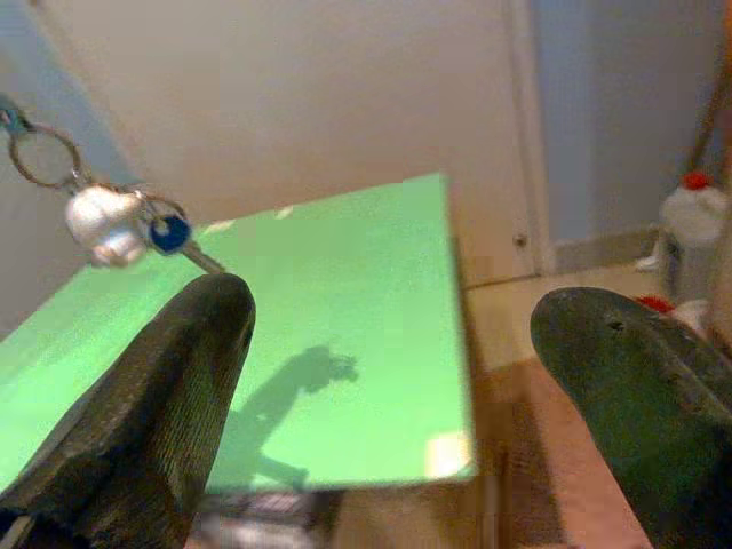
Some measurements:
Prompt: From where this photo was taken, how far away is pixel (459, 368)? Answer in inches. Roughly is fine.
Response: Approx. 14 in

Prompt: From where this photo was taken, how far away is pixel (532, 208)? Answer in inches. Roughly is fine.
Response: Approx. 42 in

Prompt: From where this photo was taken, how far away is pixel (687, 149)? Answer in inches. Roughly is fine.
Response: Approx. 37 in

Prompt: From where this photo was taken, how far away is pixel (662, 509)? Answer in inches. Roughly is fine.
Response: Approx. 3 in

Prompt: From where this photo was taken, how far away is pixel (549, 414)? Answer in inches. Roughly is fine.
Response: Approx. 34 in

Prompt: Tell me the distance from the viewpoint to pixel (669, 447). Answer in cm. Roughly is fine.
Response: Approx. 7 cm

